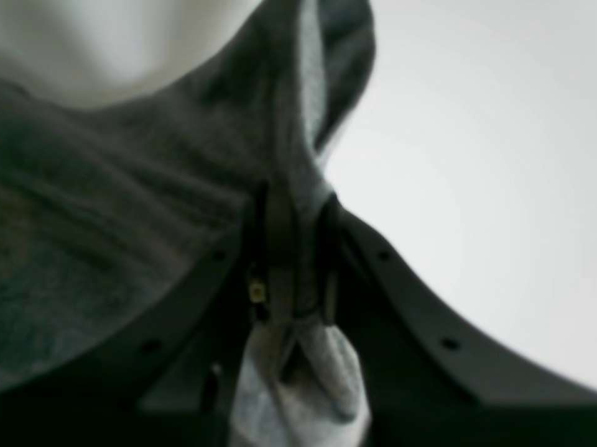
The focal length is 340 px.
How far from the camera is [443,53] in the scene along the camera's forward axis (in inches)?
8.84

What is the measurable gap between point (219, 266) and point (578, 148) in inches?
11.01

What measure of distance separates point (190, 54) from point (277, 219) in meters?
0.153

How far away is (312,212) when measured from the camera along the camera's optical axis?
99mm

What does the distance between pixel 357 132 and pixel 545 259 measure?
0.527ft

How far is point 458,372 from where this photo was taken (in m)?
0.051

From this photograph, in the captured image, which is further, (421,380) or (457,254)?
(457,254)

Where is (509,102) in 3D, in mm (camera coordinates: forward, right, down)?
(233, 145, -84)

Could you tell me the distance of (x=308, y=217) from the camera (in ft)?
0.324

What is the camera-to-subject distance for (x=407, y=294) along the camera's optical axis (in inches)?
2.75

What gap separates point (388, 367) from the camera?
71mm

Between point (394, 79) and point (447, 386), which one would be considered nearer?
point (447, 386)

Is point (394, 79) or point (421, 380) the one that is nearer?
point (421, 380)

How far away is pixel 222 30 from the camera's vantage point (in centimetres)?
20.3

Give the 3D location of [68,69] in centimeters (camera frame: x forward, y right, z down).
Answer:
(18.8, -12.7, -8.5)

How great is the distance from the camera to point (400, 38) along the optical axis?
0.219 m

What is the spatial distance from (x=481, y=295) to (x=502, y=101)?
0.134m

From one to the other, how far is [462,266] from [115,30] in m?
0.255

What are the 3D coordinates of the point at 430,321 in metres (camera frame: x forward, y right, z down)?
(0.063, 0.024, 0.018)

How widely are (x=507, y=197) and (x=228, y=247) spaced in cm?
21.6

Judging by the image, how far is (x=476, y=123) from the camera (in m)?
0.228
